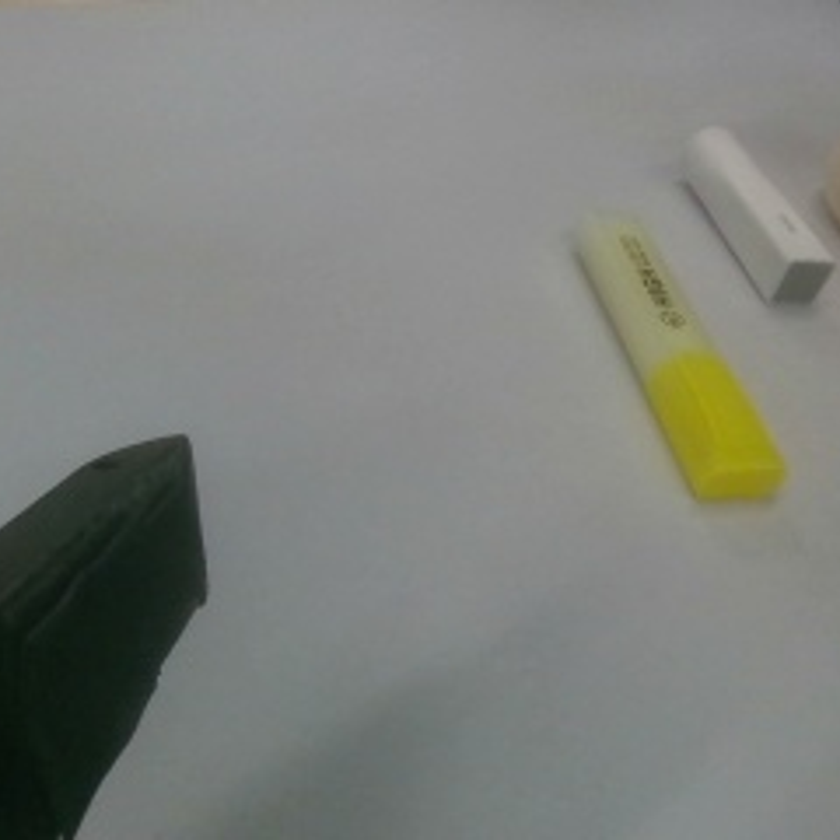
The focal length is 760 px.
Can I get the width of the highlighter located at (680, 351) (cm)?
approximately 2.3 cm

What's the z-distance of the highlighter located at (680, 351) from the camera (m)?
approximately 0.213 m

